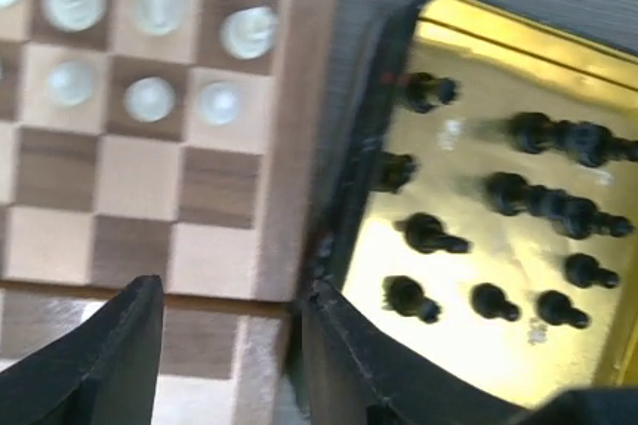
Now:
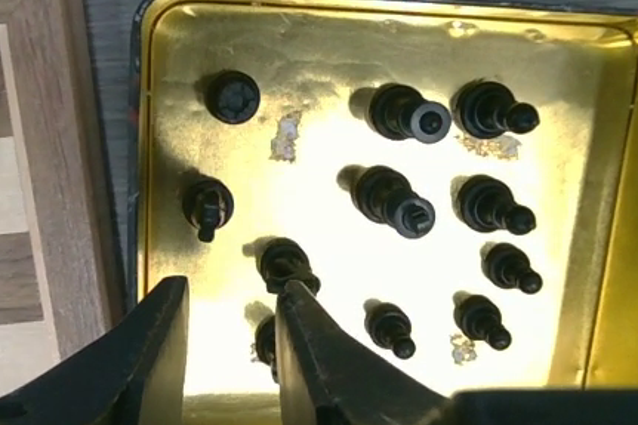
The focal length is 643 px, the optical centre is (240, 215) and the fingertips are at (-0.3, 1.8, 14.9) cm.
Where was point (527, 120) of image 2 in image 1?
out of view
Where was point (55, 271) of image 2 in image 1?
[273, 192]
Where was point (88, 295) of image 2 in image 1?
[292, 218]
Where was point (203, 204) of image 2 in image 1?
[404, 171]
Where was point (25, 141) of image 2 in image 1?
[283, 83]
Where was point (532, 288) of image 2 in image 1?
[612, 284]
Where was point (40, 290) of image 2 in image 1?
[257, 205]
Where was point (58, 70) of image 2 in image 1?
[319, 35]
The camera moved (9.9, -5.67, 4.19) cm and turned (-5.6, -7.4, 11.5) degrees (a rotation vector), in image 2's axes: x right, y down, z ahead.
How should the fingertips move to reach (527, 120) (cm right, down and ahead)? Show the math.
Match in image 1: out of view, so can't triangulate
Depth by eye ≈ 19.0 cm
Right of the camera = (x - centre x) * depth / focal length = (527 - 240) * 19.0 / 643 = 8.5 cm
Down from the camera = (y - centre y) * depth / focal length = (120 - 215) * 19.0 / 643 = -2.8 cm
Offset = (right, down, depth) - fingertips = (8.5, -2.8, 19.0) - (-0.3, 1.8, 14.9) = (8.8, -4.6, 4.1) cm
Would closing now pinch that exact spot? no
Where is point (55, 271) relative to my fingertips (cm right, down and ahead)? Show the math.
Match in image 1: (273, 192)
Lens distortion: small
Corrected for the turn = (273, 192) rotated by (5.6, 7.4, -11.5) degrees = (346, 113)
Parallax in x = 346 - 55 = 291 px
Pixels from centre = 346 - 240 = 106 px
Depth = (focal length * move right - pixels from centre * move ahead) / parallax = (643 * 9.9 - 106 * 4.19) / 291 = (6365.7 - 444.14) / 291 = 5921.56 / 291 = 20.3 cm
Right of the camera = (x - centre x) * depth / focal length = (55 - 240) * 20.3 / 643 = -5.8 cm
Down from the camera = (y - centre y) * depth / focal length = (271 - 215) * 20.3 / 643 = 1.8 cm
Offset = (right, down, depth) - fingertips = (-5.8, 1.8, 20.3) - (-0.3, 1.8, 14.9) = (-5.5, 0.0, 5.4) cm
Would closing now pinch that exact spot? no
